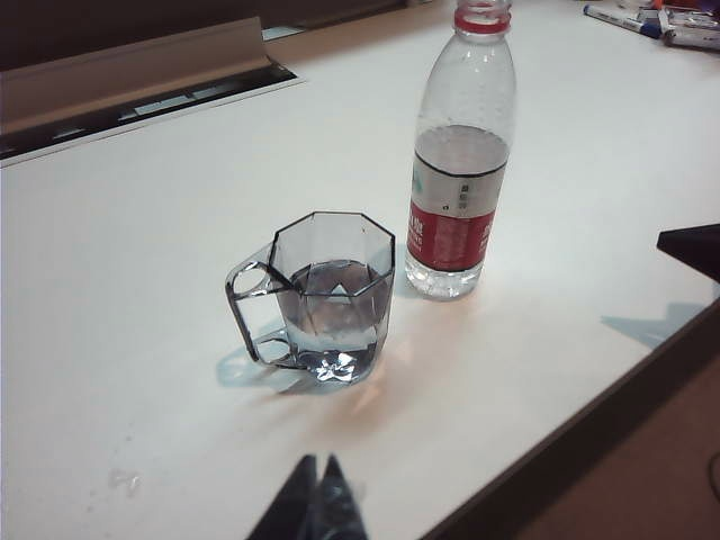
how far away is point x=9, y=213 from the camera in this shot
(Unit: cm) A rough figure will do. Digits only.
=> 50
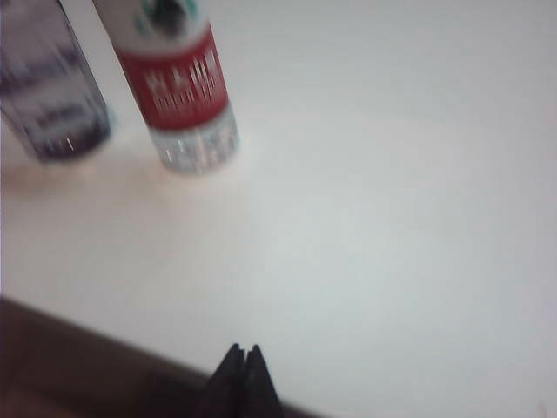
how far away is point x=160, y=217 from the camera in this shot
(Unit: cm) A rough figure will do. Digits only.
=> 26
